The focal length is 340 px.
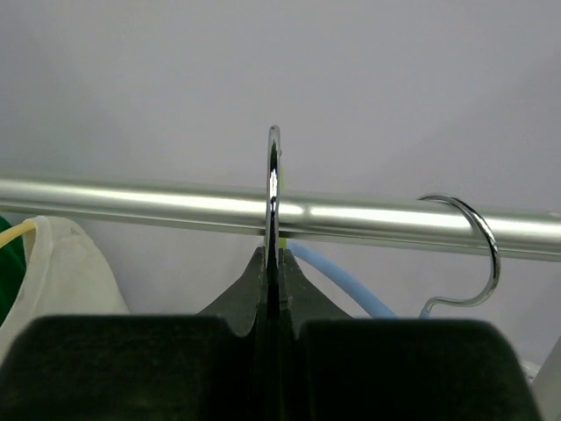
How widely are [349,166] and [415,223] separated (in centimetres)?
28.2

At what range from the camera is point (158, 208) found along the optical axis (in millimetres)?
139

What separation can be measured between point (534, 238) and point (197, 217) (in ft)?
0.415

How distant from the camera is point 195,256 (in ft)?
1.526

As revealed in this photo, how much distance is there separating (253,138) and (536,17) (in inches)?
11.87

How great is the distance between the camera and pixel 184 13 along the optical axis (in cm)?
31.7

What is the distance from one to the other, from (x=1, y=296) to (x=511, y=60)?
568 millimetres

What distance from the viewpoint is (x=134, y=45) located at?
0.328 m

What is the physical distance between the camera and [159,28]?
1.056ft

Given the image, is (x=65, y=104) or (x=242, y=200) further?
(x=65, y=104)

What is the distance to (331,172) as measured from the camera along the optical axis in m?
0.406

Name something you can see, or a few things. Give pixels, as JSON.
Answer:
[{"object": "blue hanger", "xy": [337, 276]}, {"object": "thin metal hook", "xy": [273, 189]}]

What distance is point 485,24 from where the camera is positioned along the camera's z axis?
12.98 inches

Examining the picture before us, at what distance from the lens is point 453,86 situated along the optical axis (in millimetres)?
358

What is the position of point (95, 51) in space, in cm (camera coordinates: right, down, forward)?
(-18.1, -15.9, 33.0)

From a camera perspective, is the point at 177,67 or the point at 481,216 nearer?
the point at 481,216

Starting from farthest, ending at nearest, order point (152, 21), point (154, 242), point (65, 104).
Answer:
point (154, 242) → point (65, 104) → point (152, 21)

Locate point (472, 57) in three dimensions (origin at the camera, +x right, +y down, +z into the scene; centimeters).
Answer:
(19.5, -15.9, 34.4)
